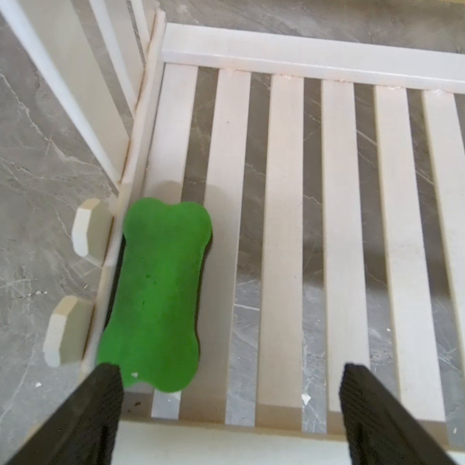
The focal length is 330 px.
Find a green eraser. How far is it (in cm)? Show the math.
Position in the image: (150, 337)
Edges: (116, 289), (197, 299)
Size in the image = √((197 - 116)² + (299 - 289)²) = 82 px
Physical size ≈ 3.3 cm
Distance from the camera = focal length × physical size / size in the image = 330 × 3.3 / 82 = 13.3 cm
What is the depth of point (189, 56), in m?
0.194
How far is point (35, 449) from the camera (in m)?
0.066
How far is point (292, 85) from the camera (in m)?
0.197
